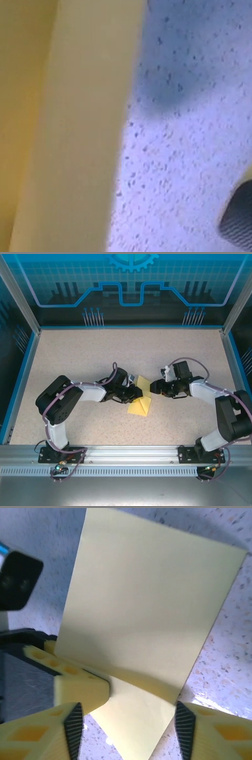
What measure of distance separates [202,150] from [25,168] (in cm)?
15.8

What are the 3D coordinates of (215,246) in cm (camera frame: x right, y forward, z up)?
(6.3, 37.2, -8.6)

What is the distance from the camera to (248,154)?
38.5 cm

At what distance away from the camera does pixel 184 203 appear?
0.270 metres

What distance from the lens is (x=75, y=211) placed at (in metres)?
0.069

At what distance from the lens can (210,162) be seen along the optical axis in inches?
11.48

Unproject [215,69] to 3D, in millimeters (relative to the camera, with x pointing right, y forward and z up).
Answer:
(40, 254, 26)

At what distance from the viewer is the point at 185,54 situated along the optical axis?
21.3cm

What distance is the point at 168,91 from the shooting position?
20.7 cm

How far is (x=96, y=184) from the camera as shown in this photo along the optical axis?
0.068 m

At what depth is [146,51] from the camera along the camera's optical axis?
7.03 inches

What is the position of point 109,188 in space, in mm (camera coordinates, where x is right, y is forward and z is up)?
(-2, 66, -8)

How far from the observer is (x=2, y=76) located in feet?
0.364
